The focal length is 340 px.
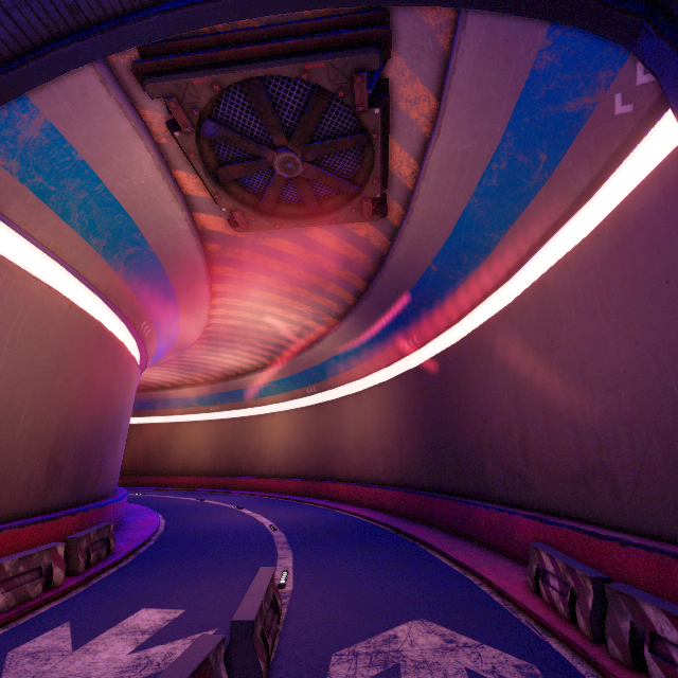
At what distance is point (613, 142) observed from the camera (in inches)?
260

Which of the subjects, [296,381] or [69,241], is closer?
[69,241]

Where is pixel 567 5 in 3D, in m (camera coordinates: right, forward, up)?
(3.77, 5.59, 5.50)

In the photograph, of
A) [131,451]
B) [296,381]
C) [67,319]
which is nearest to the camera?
[67,319]

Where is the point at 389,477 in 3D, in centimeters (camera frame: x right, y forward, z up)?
(300, 2019, -823)

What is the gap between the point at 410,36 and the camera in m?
7.68

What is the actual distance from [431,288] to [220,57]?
10897 millimetres

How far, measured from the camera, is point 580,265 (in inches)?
320

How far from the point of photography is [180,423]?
140 ft

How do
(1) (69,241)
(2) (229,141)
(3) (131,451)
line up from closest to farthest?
(2) (229,141), (1) (69,241), (3) (131,451)

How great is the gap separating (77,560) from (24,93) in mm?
11117

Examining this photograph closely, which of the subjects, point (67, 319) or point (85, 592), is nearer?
point (85, 592)

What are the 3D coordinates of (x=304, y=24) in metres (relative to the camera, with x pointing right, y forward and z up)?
(-0.75, 7.42, 6.88)

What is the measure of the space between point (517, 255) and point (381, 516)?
14168 millimetres

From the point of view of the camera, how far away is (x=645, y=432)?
6.48 m

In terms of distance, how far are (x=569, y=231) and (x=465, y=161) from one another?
3.34 m

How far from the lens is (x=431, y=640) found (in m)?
5.65

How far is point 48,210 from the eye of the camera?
30.0ft

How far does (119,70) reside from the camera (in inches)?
318

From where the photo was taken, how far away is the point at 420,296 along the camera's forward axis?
1596 centimetres

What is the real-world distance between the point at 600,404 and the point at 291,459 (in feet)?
91.1

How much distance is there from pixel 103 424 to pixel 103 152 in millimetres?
9909

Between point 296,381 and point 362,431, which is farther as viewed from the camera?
point 296,381
